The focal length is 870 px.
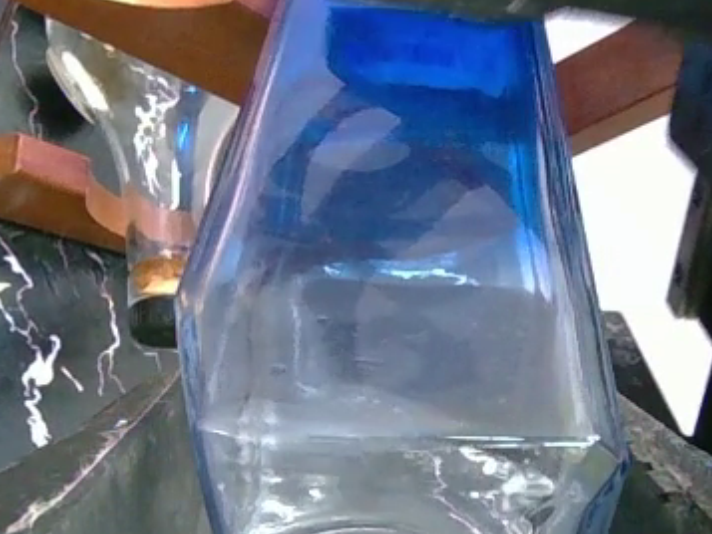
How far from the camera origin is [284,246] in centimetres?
11.8

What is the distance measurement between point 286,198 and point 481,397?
44 millimetres

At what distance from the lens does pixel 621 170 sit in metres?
0.560

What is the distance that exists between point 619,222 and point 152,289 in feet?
1.201

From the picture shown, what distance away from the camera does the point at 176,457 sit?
0.126 meters

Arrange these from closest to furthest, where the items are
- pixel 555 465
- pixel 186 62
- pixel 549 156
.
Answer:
pixel 555 465, pixel 549 156, pixel 186 62

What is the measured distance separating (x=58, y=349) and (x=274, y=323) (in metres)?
0.239

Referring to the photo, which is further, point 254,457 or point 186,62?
point 186,62

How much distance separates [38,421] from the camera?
1.013 ft

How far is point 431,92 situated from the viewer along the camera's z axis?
0.147 meters

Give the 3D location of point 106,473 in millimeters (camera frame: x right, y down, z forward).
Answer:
(-28, 23, 97)

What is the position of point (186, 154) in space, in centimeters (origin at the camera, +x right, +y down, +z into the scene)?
(-6.8, -4.5, 35.5)

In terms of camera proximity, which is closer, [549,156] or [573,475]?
[573,475]

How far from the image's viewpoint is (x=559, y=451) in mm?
97

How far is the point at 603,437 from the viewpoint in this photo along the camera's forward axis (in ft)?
0.322

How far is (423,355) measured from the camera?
104 mm

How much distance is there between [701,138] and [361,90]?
0.237ft

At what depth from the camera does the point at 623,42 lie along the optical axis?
0.895ft

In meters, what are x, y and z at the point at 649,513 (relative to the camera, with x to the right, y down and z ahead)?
(0.033, 0.028, 0.095)

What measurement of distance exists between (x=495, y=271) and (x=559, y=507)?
0.031 m

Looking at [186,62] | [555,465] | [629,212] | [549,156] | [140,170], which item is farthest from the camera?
[629,212]

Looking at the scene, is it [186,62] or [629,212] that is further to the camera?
[629,212]

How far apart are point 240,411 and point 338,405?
0.037 feet
